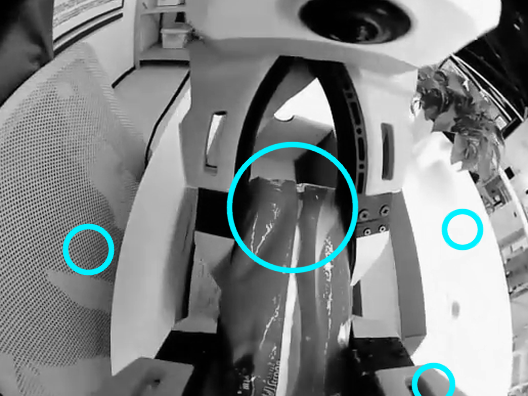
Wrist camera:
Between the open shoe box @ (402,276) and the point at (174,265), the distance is 30.9 cm.
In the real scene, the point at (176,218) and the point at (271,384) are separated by 23.2 cm, point to point.
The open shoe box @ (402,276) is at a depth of 25.1 cm.
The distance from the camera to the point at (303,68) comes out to 9.0 cm.
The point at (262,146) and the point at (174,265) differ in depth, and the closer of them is the point at (174,265).
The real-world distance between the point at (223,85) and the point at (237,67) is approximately 0.8 cm.
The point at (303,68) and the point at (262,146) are 23.8 cm apart.
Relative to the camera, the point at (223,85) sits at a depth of 7.4 cm.
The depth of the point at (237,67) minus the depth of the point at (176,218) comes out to -18.6 cm.
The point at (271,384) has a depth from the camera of 5.8 cm.
